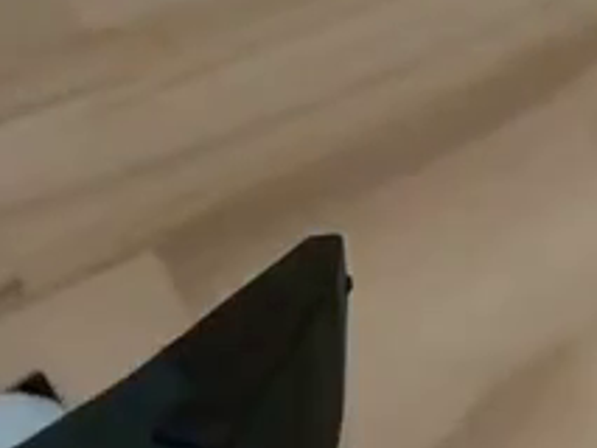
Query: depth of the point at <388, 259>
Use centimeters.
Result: About 43.4 cm
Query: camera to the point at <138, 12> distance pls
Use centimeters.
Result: About 41.6 cm
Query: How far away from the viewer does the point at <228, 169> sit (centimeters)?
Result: About 41.3 cm
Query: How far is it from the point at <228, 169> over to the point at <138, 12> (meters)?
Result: About 0.082 m
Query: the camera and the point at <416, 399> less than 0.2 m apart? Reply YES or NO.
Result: NO
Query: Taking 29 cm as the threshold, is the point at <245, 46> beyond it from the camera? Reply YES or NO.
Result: YES
